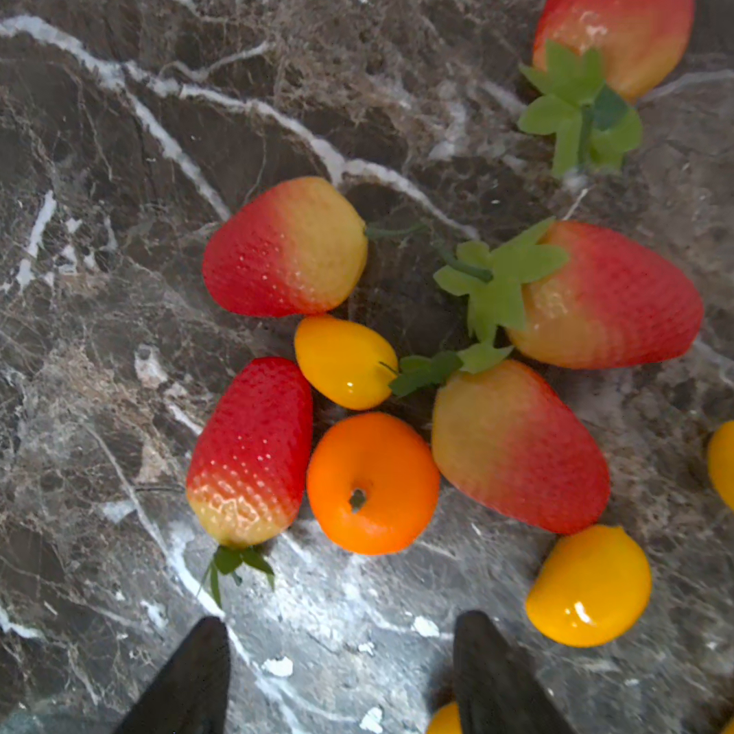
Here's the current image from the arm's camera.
**Facing the camera, which way do I nudge the free tangerine at (372, 475) so it gets nearer the strawberry at (518, 455), my right or left?**
left

**In a swap of the free tangerine at (372, 475) and the strawberry at (518, 455), is the free tangerine at (372, 475)'s trip across the image toward the left or right?**
right

